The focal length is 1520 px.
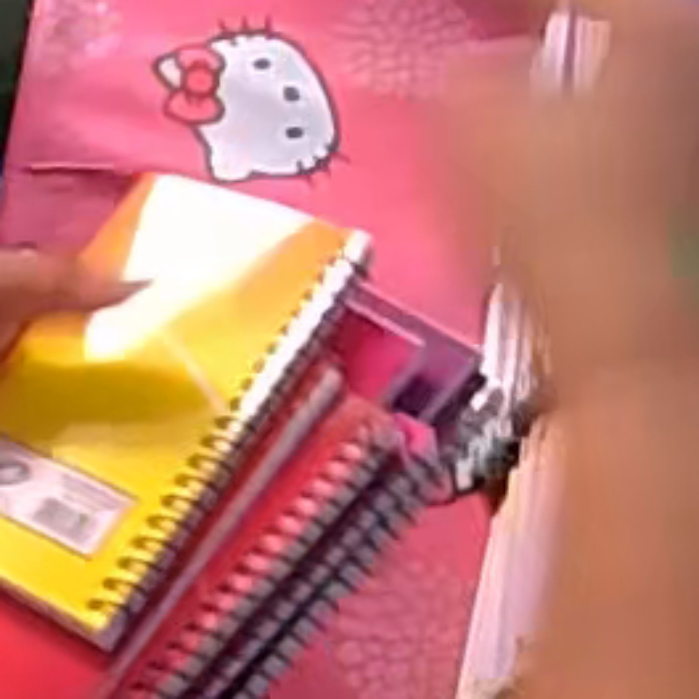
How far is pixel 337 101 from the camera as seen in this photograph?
69.1 cm

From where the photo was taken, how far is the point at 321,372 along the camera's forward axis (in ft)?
1.346

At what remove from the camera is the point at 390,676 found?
1.974 ft

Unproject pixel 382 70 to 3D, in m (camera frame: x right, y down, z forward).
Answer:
(0.015, -0.129, 0.696)

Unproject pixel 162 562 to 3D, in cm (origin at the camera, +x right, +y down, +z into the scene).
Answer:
(-4.6, 5.3, 37.8)

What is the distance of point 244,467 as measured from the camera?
1.290 ft

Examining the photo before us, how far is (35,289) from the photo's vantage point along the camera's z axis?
399 mm

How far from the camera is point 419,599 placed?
0.616 metres

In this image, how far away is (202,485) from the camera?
386mm

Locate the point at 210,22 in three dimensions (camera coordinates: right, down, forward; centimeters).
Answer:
(-6.5, -15.2, 69.7)

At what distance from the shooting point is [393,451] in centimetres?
40.7
